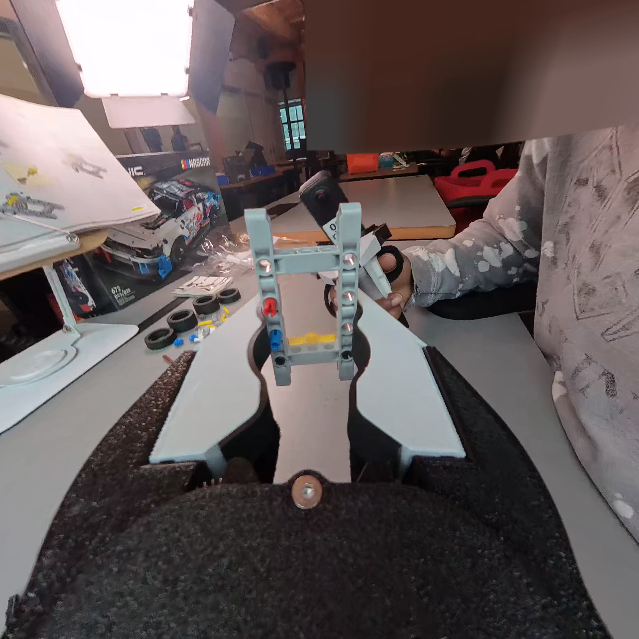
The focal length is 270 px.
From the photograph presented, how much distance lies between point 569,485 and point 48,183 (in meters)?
0.657

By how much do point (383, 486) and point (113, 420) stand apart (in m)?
0.355

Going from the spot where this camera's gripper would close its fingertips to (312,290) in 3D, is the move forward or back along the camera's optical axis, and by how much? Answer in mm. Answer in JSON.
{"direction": "forward", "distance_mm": 370}

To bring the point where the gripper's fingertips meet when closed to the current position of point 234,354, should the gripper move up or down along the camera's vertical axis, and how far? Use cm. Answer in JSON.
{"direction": "down", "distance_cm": 2.6}

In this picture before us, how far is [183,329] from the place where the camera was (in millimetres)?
439

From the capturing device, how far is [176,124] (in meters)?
0.621

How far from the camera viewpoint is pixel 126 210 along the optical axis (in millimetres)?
456

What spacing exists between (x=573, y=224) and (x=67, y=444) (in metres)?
0.536

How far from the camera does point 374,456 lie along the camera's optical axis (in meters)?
0.074

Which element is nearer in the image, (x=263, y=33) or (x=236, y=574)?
(x=236, y=574)

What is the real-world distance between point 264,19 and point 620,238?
6216 millimetres

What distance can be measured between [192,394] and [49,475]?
30.4cm

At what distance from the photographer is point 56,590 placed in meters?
0.043

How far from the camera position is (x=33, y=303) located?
1.657 m

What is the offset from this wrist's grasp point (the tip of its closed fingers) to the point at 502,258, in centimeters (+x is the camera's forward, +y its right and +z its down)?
(20.7, 24.5, -6.7)

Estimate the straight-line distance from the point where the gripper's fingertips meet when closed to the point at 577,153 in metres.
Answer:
0.272

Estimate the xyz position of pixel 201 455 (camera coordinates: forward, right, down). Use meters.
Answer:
(0.062, -0.027, 0.031)

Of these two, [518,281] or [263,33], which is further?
[263,33]

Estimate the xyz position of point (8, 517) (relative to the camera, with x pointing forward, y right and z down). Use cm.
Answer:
(22.2, -25.7, 16.4)

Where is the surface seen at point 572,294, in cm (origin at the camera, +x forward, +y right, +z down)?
(24.1, 22.7, -2.3)

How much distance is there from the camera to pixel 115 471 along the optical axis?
0.191 ft

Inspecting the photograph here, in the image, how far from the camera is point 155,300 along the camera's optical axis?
563mm

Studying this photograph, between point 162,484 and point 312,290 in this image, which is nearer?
point 162,484

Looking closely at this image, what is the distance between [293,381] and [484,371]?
0.217m

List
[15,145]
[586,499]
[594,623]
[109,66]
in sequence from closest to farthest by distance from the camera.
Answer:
1. [594,623]
2. [586,499]
3. [15,145]
4. [109,66]

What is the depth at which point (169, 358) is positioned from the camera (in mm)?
377

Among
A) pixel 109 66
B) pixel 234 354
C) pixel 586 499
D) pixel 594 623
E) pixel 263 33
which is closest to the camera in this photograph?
pixel 594 623
